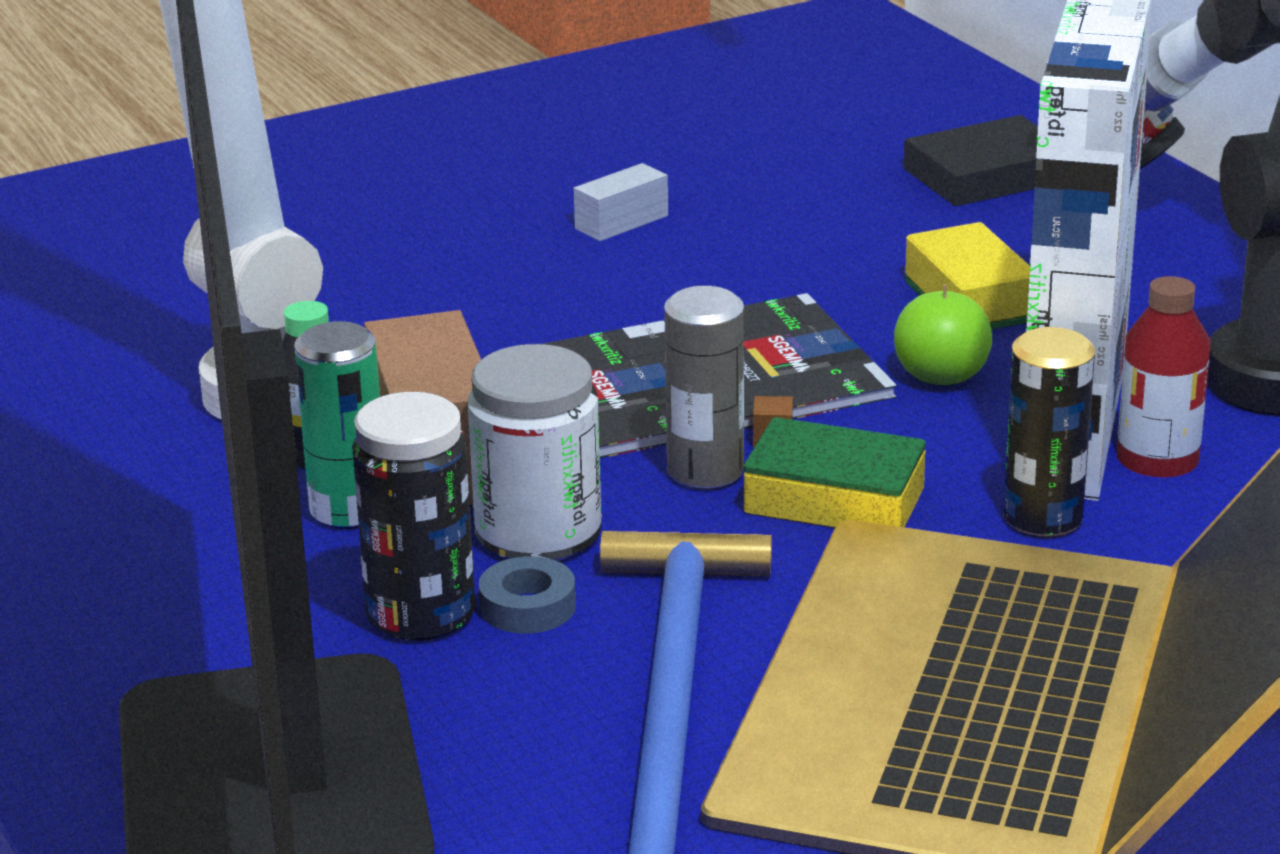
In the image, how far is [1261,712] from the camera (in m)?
1.39

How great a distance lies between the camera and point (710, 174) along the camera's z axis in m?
2.33

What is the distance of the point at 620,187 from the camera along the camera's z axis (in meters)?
2.22

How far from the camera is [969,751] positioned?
1.58 metres

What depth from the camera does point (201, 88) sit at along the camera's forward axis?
4.491 ft

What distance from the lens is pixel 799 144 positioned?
2377 millimetres

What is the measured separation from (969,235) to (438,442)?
0.62 metres

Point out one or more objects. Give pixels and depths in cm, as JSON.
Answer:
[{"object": "bottle", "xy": [1164, 384], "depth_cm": 183.3}, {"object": "block", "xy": [621, 201], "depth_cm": 221.3}]

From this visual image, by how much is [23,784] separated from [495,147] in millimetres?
946

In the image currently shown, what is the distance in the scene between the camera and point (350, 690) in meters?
1.65

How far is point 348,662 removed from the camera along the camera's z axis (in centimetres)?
167.4

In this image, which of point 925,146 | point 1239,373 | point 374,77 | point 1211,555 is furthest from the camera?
point 374,77

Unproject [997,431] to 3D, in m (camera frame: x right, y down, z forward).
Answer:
(0.254, 0.003, 1.929)

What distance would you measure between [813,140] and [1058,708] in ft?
2.90

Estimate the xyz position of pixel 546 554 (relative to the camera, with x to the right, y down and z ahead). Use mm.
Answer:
(-61, 83, 1778)

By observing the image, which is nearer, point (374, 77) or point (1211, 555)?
point (1211, 555)

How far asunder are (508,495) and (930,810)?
1.245 ft

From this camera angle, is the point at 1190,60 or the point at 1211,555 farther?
the point at 1190,60
